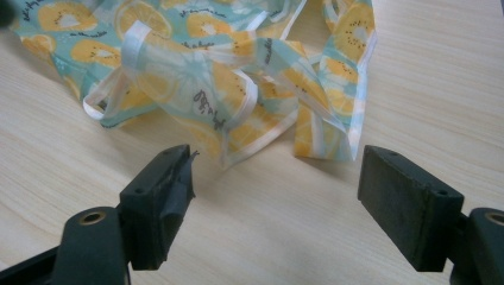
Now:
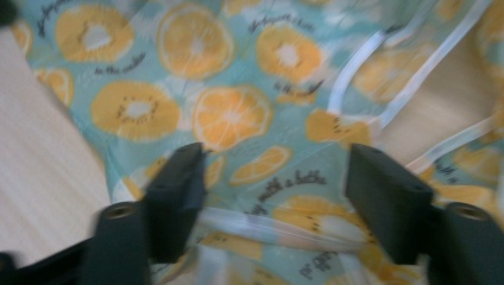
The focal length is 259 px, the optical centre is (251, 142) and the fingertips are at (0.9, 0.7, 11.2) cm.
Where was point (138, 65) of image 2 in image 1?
[102, 36]
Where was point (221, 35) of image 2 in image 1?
[162, 19]
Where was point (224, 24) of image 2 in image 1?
[162, 13]
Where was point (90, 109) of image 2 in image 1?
[70, 53]
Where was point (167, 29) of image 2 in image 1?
[121, 15]
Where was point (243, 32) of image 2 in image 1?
[177, 18]
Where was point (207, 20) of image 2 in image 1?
[151, 10]
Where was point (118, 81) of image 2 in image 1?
[88, 39]
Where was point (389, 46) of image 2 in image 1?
[275, 21]
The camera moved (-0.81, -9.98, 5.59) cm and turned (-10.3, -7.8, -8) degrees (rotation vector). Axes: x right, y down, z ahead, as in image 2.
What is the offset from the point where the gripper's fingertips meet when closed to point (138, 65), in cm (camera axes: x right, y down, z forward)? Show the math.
Same point in image 1: (102, 36)
Lens distortion: small
With the camera's turn undone = (102, 36) rotated by (10.3, 7.8, 8) degrees = (153, -33)
Disparity in y = -33 − 65 = -98 px
Pixels from centre = -33 − 142 = -175 px
Depth = (focal length × move down − pixels from centre × move ahead) / disparity = (259 × (-9.98) − (-175) × 5.59) / (-98) = (-2584.82 − (-978.25)) / (-98) = -1606.57 / (-98) = 16.4 cm
Right of the camera = (x − centre x) × depth / focal length = (138 − 251) × 16.4 / 259 = -7.2 cm
Down from the camera = (y − centre y) × depth / focal length = (65 − 142) × 16.4 / 259 = -4.9 cm
From the fingertips = (right, down, depth) − fingertips = (-7.2, -4.9, 16.4) − (0.9, 0.7, 11.2) = (-8.1, -5.6, 5.2) cm
Between the fingers? no
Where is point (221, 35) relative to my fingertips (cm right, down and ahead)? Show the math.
Same point in image 1: (162, 19)
Lens distortion: small
With the camera's turn undone = (162, 19) rotated by (10.3, 7.8, 8) degrees = (215, -49)
Disparity in y = -49 − 35 = -84 px
Pixels from centre = -49 − 142 = -191 px
Depth = (focal length × move down − pixels from centre × move ahead) / disparity = (259 × (-9.98) − (-191) × 5.59) / (-84) = (-2584.82 − (-1067.69)) / (-84) = -1517.13 / (-84) = 18.1 cm
Right of the camera = (x − centre x) × depth / focal length = (221 − 251) × 18.1 / 259 = -2.1 cm
Down from the camera = (y − centre y) × depth / focal length = (35 − 142) × 18.1 / 259 = -7.5 cm
From the fingertips = (right, down, depth) − fingertips = (-2.1, -7.5, 18.1) − (0.9, 0.7, 11.2) = (-3.0, -8.2, 6.9) cm
Between the fingers? no
